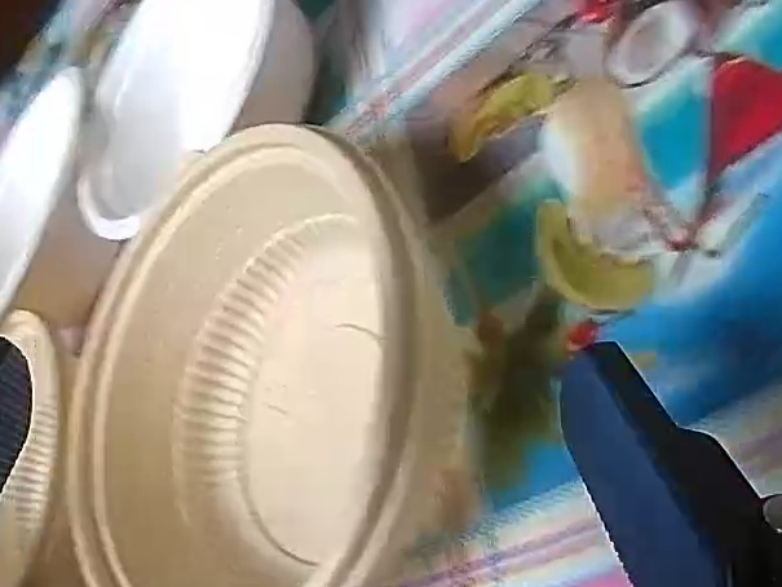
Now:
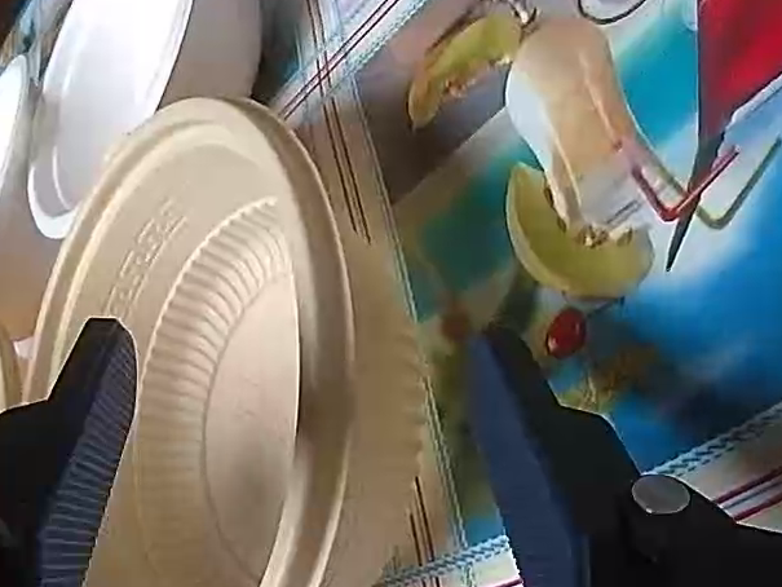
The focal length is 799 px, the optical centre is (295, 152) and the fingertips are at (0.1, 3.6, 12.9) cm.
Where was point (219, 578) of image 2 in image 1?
[255, 542]
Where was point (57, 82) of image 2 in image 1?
[110, 94]
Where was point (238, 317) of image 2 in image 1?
[282, 317]
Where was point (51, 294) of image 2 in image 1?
[113, 290]
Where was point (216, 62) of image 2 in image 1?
[272, 90]
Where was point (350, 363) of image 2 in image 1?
[415, 363]
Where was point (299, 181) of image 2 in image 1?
[381, 205]
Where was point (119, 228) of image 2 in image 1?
[184, 233]
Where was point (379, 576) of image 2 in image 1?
[411, 544]
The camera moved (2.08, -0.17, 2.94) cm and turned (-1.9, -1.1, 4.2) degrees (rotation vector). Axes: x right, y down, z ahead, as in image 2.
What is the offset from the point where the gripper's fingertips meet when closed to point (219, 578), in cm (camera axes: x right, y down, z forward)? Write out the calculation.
Match in image 1: (255, 542)
Lens distortion: too large to triangulate
Estimated depth ≈ 18.2 cm
Right of the camera ≈ -1.9 cm
Down from the camera ≈ 10.9 cm
From the fingertips = (right, down, depth) - fingertips = (-1.9, 10.9, 18.2) - (0.1, 3.6, 12.9) = (-2.0, 7.3, 5.3) cm
Is that point where the fingertips would close? no
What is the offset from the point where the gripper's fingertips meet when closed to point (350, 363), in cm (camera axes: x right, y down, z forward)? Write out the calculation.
Match in image 1: (415, 363)
Lens distortion: small
Without the rotation = (415, 363) rotated by (1.9, 1.1, -4.2) degrees = (444, 326)
Parallax in x = 444 - 350 = 94 px
Pixels from centre = 444 - 295 = 149 px
Depth = (focal length · move right - pixels from centre · move ahead) / parallax = (799 · 2.08 - 149 · 2.94) / 94 = (1661.92 - 438.06) / 94 = 1223.86 / 94 = 13.0 cm
Right of the camera = (x - centre x) · depth / focal length = (350 - 295) · 13.0 / 799 = 0.9 cm
Down from the camera = (y - centre y) · depth / focal length = (363 - 152) · 13.0 / 799 = 3.4 cm
From the fingertips = (right, down, depth) - fingertips = (0.9, 3.4, 13.0) - (0.1, 3.6, 12.9) = (0.8, -0.2, 0.1) cm
Is that point where the fingertips would close? yes
